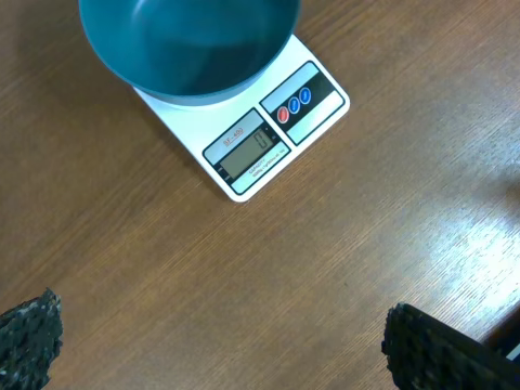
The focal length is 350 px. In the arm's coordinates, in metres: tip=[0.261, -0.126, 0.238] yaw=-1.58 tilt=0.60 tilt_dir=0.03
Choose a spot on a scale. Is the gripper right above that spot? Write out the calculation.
Scale: pixel (244, 134)
Spot straight below the gripper: (235, 266)
Error right in the image ≈ 0.008 m
Error up in the image ≈ 0.124 m
Image right, in the arm's axes = (cos(yaw), sin(yaw)) = (cos(-1.58), sin(-1.58)) = (-0.009, -1.000)
Image up, in the arm's axes = (-sin(yaw), cos(yaw)) = (1.000, -0.009)
Move = error right × image right + error up × image up = 0.008 × (-0.009, -1.000) + 0.124 × (1.000, -0.009) = (0.124, -0.009) m
Target = tip + move = (0.261, -0.126) + (0.124, -0.009) = (0.385, -0.135) m
Length of the move = √(0.124² + (-0.009)²) = 0.124 m
Lined up (within 0.02 m)? 0.124 ≥ 0.02, so no
